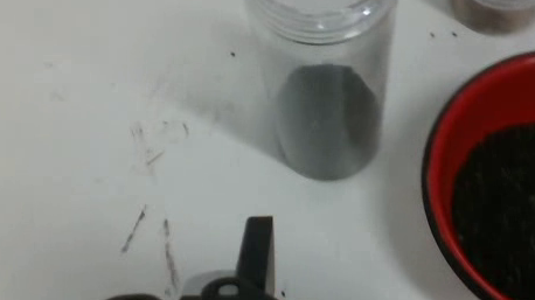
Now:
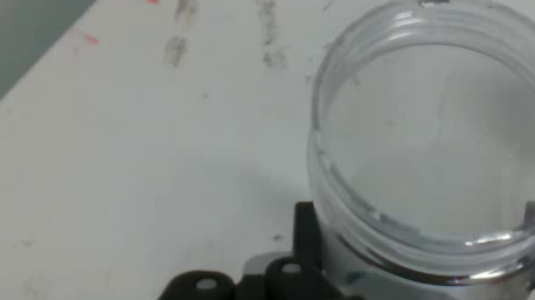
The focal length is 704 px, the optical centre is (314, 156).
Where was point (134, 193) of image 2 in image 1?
[126, 26]
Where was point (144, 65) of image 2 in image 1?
out of view
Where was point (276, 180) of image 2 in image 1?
[231, 13]
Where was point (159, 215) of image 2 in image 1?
[146, 41]
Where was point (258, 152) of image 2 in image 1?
out of view
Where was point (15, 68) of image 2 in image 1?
out of view
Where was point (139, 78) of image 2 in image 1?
out of view
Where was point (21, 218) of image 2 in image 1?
[44, 47]
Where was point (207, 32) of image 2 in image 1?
out of view
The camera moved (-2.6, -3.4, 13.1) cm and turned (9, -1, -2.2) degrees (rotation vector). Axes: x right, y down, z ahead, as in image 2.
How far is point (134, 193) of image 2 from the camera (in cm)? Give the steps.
In image 1: (126, 26)
Lens distortion: small
Corrected for the turn = (126, 26) rotated by (-9, 1, 2.2) degrees = (145, 132)
Shift in y = 132 - 193 = -61 px
Pixels from centre = 132 - 156 = -24 px
Depth = (focal length · move down - pixels from centre · move ahead) / shift = (704 · (-3.4) - (-24) · 13.1) / (-61) = (-2393.6 - (-314.4)) / (-61) = -2079.2 / (-61) = 34.1 cm
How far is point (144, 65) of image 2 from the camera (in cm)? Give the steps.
In image 1: out of view, so can't triangulate
Depth by eye ≈ 38.6 cm
